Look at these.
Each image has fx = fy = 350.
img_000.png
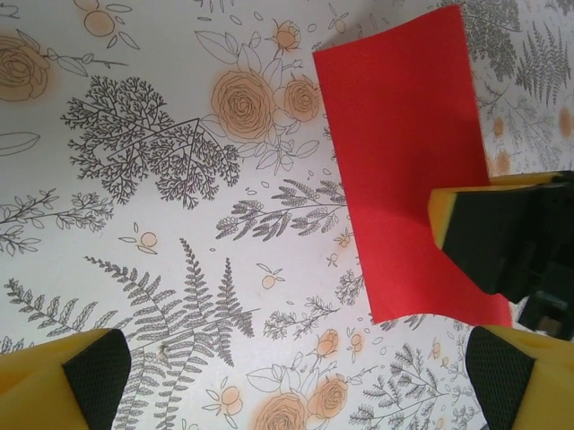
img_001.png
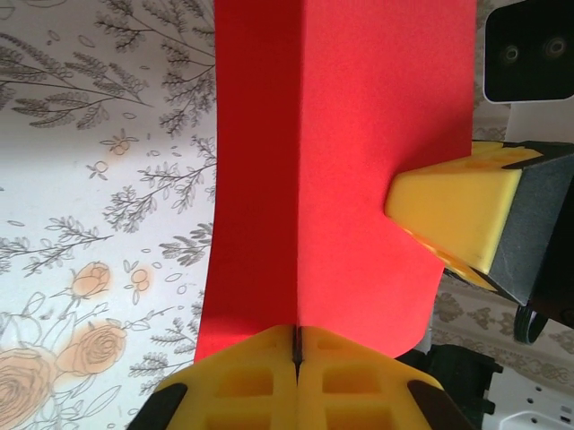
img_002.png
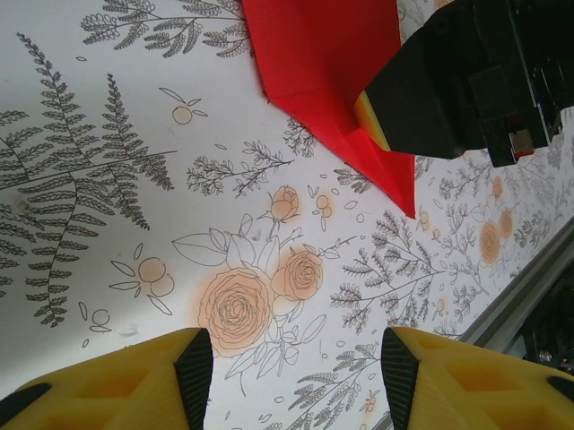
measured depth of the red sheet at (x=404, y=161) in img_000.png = 23 cm
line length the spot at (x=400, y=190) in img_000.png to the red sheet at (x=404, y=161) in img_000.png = 2 cm
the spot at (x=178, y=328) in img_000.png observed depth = 18 cm
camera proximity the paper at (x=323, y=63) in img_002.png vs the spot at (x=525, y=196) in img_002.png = the paper at (x=323, y=63) in img_002.png
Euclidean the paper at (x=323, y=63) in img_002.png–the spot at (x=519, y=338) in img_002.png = 34 cm
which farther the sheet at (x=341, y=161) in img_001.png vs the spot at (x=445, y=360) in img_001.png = the spot at (x=445, y=360) in img_001.png
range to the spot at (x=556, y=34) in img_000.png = 43 cm
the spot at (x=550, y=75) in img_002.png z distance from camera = 13 cm
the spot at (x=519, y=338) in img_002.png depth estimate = 35 cm
